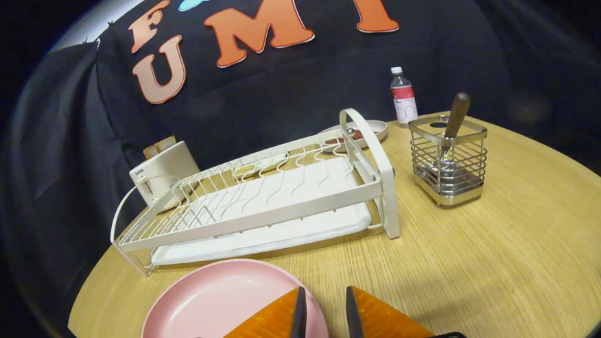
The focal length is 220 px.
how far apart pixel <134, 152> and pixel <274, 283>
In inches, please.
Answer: 39.7 inches
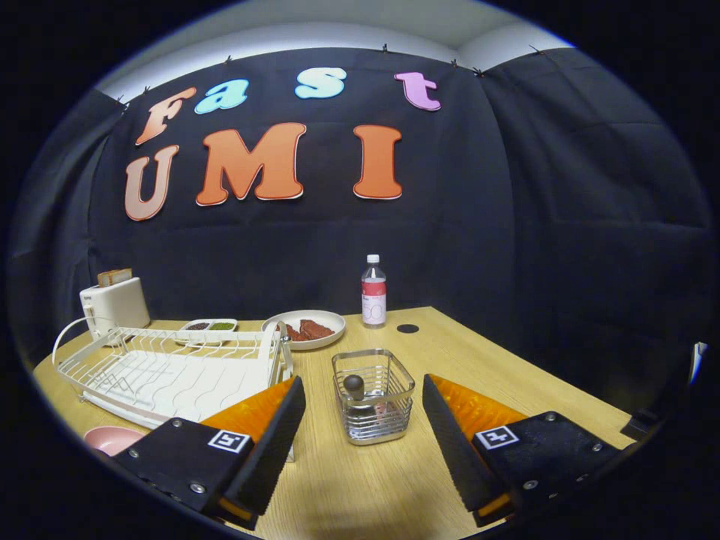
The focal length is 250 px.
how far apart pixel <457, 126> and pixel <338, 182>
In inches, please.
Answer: 20.7 inches
